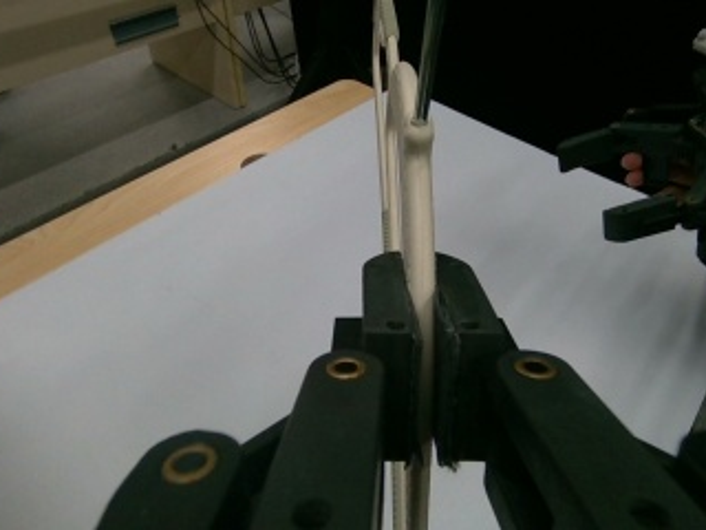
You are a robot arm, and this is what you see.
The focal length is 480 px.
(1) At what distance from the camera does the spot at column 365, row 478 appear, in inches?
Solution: 2.0 in
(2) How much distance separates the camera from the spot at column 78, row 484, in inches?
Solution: 12.6 in
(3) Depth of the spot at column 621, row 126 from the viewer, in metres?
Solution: 0.344 m
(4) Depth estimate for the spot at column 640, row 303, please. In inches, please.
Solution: 16.9 in
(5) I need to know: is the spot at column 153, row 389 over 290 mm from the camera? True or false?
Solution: True
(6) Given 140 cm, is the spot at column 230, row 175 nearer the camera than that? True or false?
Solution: True
